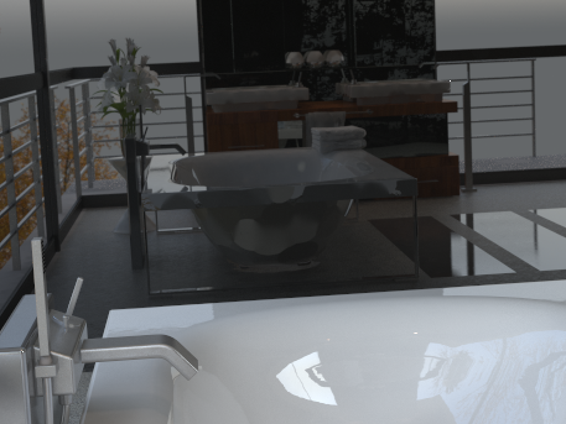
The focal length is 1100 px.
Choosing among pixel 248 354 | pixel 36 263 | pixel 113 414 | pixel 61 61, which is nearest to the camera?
pixel 36 263

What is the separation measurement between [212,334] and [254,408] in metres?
0.20

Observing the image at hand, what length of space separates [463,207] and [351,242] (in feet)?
1.47

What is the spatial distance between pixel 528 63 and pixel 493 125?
264 millimetres

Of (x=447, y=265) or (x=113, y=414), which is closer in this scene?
(x=113, y=414)

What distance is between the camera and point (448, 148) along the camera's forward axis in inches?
162

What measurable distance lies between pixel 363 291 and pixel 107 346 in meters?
2.31

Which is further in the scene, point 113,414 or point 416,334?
point 416,334

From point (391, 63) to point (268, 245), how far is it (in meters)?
0.82

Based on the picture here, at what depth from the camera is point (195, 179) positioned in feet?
13.2

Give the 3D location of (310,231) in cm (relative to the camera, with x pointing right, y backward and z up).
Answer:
(10, -410, -7)

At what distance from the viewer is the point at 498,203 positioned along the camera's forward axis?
415cm

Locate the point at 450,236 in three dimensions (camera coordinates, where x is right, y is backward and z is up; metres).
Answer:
(0.63, -4.15, -0.09)

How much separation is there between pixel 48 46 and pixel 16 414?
2.39 m

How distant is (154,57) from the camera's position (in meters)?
3.95

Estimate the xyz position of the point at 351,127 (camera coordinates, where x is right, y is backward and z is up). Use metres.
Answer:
(0.25, -4.06, 0.31)

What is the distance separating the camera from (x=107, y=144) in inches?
157

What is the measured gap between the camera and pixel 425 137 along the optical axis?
4.09 metres

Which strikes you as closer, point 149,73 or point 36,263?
point 36,263

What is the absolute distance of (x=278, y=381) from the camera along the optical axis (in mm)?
2687

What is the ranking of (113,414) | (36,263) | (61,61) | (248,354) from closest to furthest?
(36,263) < (113,414) < (248,354) < (61,61)

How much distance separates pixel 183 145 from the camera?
158 inches

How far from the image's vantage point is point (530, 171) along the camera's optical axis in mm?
4143
